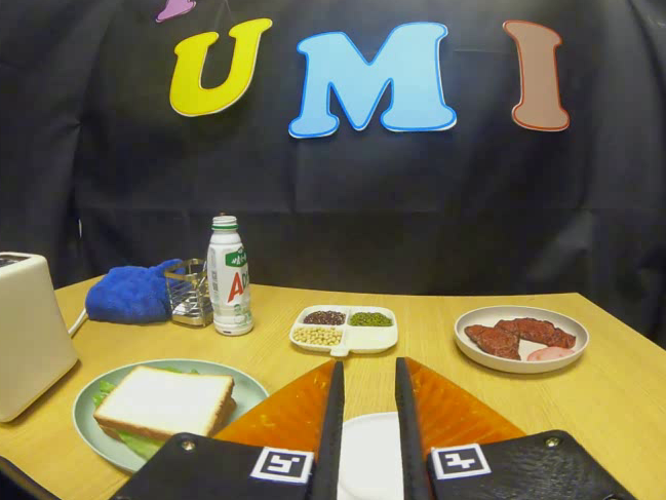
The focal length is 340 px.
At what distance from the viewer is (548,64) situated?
1.670ft

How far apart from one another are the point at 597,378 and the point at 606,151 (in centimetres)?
55.9

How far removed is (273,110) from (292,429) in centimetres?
77.2

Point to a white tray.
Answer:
[370,463]

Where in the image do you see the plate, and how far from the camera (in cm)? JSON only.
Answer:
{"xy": [249, 386], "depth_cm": 33.1}

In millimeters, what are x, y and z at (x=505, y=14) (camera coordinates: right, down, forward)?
(375, -617, 506)

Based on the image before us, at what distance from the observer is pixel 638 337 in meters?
0.361

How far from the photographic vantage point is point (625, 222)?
1.769 ft

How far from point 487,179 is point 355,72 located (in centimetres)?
38.9

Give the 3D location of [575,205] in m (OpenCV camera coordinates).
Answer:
(0.510, -0.101, 0.573)

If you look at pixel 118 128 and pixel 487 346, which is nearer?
pixel 487 346

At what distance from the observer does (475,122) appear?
59.0cm

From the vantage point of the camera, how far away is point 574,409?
0.252m

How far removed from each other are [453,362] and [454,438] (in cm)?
37.6

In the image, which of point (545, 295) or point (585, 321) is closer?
point (585, 321)

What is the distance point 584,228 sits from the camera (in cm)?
57.6

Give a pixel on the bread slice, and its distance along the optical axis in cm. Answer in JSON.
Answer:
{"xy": [164, 401], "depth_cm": 24.0}

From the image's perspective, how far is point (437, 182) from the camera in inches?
25.15

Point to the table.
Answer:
[629, 422]

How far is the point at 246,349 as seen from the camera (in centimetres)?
47.6

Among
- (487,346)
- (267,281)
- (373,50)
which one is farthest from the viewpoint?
(267,281)
